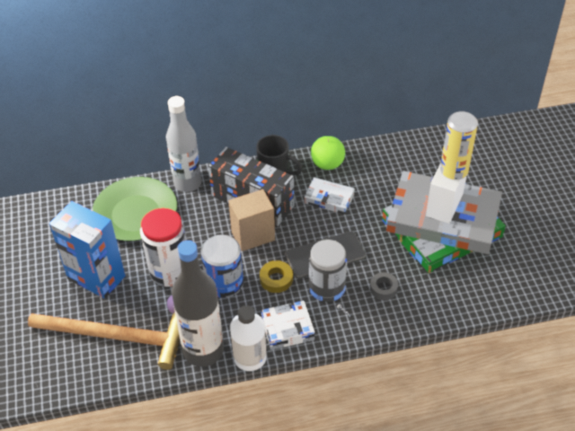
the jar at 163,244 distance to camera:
1.66 m
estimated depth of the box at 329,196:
1.89 m
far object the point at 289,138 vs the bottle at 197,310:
the point at 289,138
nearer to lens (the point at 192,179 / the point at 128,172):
the point at 192,179
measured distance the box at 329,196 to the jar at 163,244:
0.40 m
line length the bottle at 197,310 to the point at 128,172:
0.84 m
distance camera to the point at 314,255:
1.67 m
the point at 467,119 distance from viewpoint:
1.63 m
